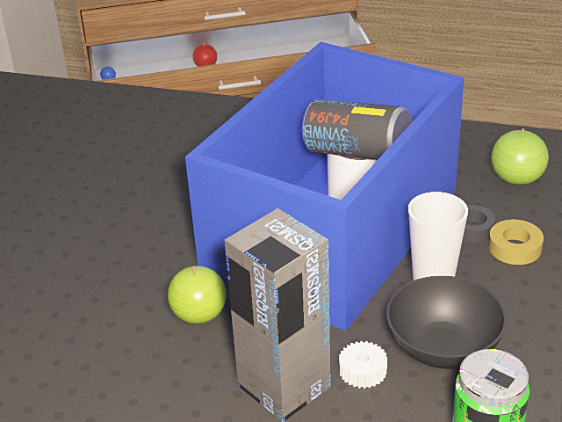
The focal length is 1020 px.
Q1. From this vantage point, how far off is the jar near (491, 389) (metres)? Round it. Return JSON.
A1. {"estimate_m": 0.92}

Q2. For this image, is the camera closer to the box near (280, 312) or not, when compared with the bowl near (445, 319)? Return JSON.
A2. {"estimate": true}

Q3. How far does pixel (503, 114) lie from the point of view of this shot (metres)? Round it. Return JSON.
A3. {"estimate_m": 3.21}

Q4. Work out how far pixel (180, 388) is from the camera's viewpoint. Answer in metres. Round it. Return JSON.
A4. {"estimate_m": 1.07}

